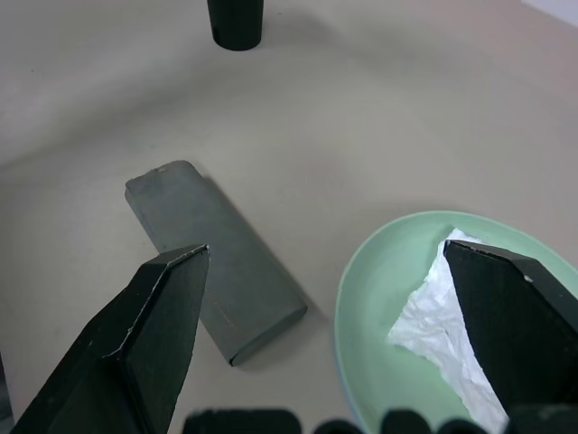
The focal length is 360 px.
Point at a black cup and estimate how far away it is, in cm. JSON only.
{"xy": [236, 18], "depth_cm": 39.0}
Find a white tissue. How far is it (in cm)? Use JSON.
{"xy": [430, 327], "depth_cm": 23.1}
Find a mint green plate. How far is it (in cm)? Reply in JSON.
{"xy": [384, 377], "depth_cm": 21.5}
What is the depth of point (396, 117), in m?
0.365
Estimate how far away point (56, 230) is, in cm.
26.2
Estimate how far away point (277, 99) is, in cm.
36.6
